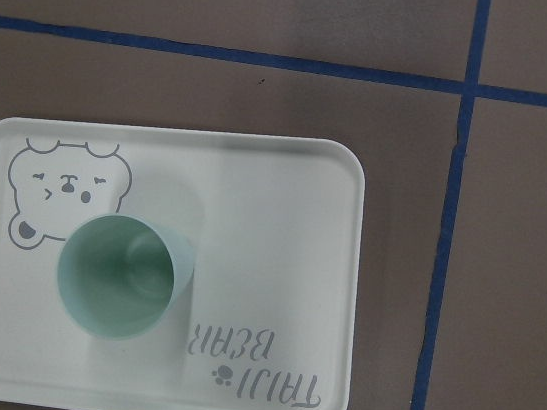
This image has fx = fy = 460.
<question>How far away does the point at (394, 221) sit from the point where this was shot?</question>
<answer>35.1 centimeters</answer>
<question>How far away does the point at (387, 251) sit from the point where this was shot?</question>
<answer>35.1 centimeters</answer>
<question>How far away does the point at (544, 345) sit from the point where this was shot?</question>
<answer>34.0 centimeters</answer>
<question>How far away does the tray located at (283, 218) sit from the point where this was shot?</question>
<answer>35.6 centimeters</answer>
